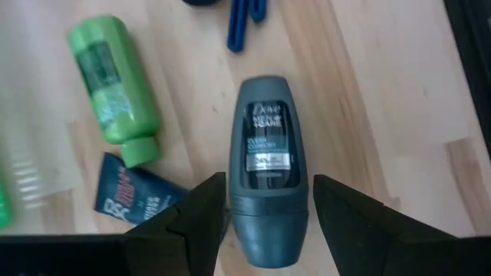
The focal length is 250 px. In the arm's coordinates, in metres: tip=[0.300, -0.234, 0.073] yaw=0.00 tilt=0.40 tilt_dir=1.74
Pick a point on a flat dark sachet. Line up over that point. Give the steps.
Flat dark sachet: at (130, 201)
Going straight down, the gripper lands at: (270, 177)
Gap right in the image ≈ -0.095 m
Gap up in the image ≈ -0.020 m
Image right, in the arm's axes = (cos(yaw), sin(yaw)) = (cos(0.00), sin(0.00)) = (1.000, 0.000)
Image up, in the arm's axes = (-sin(yaw), cos(yaw)) = (0.000, 1.000)
Move = gap right × image right + gap up × image up = -0.095 × (1.000, 0.000) + (-0.020) × (0.000, 1.000) = (-0.095, -0.020) m
Target = tip + move = (0.300, -0.234) + (-0.095, -0.020) = (0.205, -0.254) m
Distance to move = √((-0.095)² + (-0.020)²) = 0.097 m
Lined up before moving (within 0.02 m)? 0.097 ≥ 0.02, so no
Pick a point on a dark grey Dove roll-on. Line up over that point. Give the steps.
Dark grey Dove roll-on: at (265, 161)
Going straight down, the gripper lands at: (270, 177)
Gap right in the image ≈ -0.002 m
Gap up in the image ≈ 0.009 m
Image right, in the arm's axes = (cos(yaw), sin(yaw)) = (cos(0.00), sin(0.00)) = (1.000, 0.000)
Image up, in the arm's axes = (-sin(yaw), cos(yaw)) = (0.000, 1.000)
Move = gap right × image right + gap up × image up = -0.002 × (1.000, 0.000) + 0.009 × (0.000, 1.000) = (-0.002, 0.009) m
Target = tip + move = (0.300, -0.234) + (-0.002, 0.009) = (0.298, -0.225) m
Distance to move = √((-0.002)² + 0.009²) = 0.009 m
Lined up before moving (within 0.02 m)? 0.009 < 0.02, so yes
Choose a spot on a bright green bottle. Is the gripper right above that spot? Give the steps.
Bright green bottle: at (113, 88)
Going straight down, the gripper lands at: (270, 177)
Gap right in the image ≈ -0.098 m
Gap up in the image ≈ 0.054 m
Image right, in the arm's axes = (cos(yaw), sin(yaw)) = (cos(0.00), sin(0.00)) = (1.000, 0.000)
Image up, in the arm's axes = (-sin(yaw), cos(yaw)) = (0.000, 1.000)
Move = gap right × image right + gap up × image up = -0.098 × (1.000, 0.000) + 0.054 × (0.000, 1.000) = (-0.098, 0.054) m
Target = tip + move = (0.300, -0.234) + (-0.098, 0.054) = (0.202, -0.180) m
Distance to move = √((-0.098)² + 0.054²) = 0.112 m
Lined up (within 0.02 m)? 0.112 ≥ 0.02, so no
